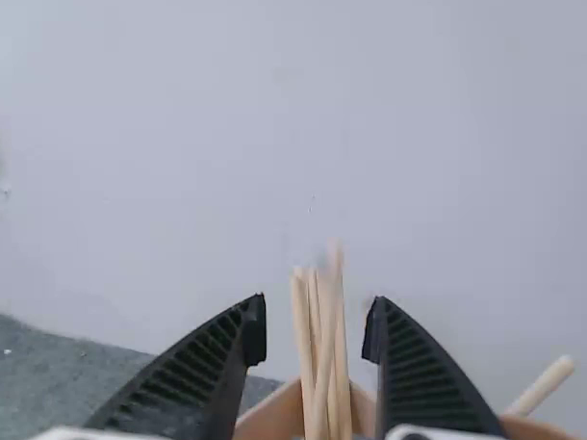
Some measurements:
depth reading for the spot at pixel column 545, row 78: 29.5cm
the spot at pixel column 545, row 78 to the spot at pixel column 352, row 130 dist: 13.8cm
the spot at pixel column 575, row 351 observed depth: 35.0cm
the spot at pixel column 530, row 217 depth (from camera): 32.9cm
viewer distance to the spot at pixel column 352, row 130: 35.4cm
